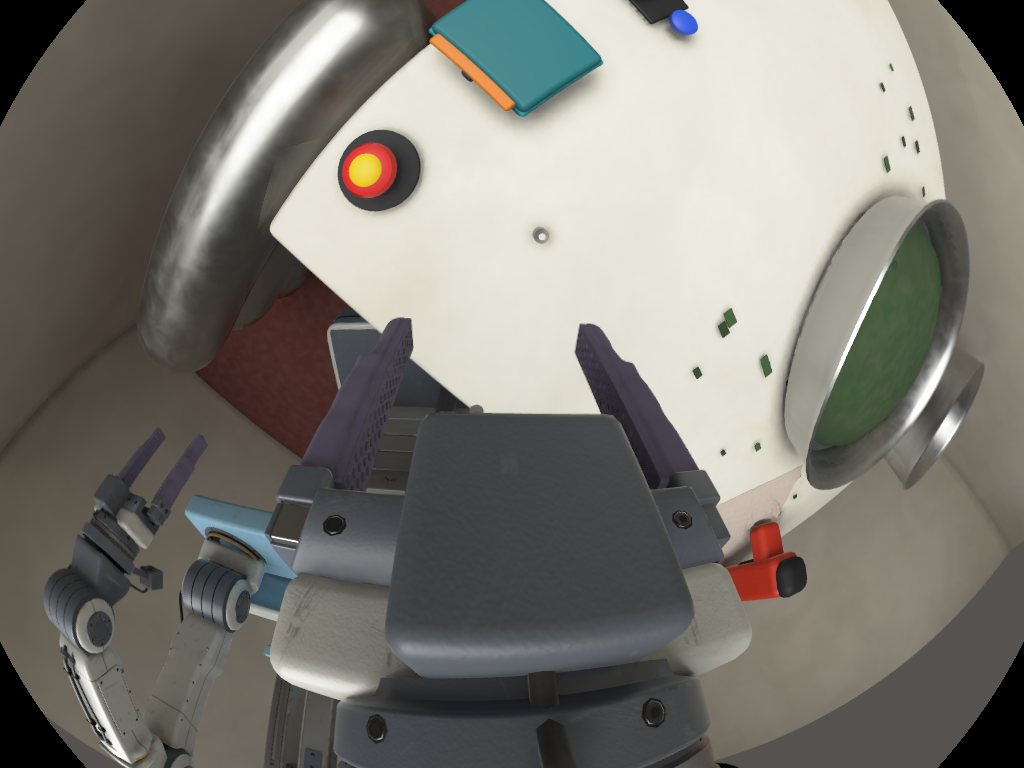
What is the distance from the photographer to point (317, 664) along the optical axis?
0.106 ft

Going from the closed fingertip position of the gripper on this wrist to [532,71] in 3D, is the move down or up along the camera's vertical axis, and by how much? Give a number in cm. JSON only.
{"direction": "up", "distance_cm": 33.5}

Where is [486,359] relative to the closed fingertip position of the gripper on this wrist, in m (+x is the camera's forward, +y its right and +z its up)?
(0.413, -0.035, 0.017)

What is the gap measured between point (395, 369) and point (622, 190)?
0.461m

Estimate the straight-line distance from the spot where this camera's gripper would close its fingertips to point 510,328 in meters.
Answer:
0.390

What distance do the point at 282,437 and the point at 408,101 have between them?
5.872 ft

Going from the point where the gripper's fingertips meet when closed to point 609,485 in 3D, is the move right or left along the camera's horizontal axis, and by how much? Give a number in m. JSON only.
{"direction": "right", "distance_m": 0.020}

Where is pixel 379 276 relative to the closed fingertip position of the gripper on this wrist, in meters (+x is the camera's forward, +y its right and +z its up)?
(0.319, -0.195, 0.141)

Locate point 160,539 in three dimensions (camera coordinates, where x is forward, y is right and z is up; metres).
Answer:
(0.766, -1.420, -0.628)

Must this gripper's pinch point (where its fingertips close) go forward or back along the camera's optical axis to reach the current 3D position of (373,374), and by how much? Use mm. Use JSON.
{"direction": "back", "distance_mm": 53}

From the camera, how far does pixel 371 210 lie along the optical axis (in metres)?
0.415

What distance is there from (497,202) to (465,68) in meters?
0.197

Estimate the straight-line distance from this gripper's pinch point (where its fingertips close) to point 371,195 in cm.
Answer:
34.3

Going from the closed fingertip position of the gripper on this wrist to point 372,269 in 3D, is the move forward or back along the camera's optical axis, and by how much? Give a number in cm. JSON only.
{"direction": "forward", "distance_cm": 31.1}

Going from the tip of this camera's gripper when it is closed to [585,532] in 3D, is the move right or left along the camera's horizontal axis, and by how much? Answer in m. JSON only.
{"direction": "right", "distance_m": 0.016}

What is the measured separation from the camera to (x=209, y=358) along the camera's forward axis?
580 mm

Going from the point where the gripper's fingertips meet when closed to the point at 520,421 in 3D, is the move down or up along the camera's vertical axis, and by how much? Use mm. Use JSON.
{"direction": "down", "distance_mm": 29}

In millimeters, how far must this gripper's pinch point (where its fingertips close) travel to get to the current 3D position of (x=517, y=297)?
372

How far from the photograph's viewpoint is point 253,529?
1.293 ft

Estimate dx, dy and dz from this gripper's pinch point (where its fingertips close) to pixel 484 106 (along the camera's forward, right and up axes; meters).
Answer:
(0.192, -0.029, 0.349)
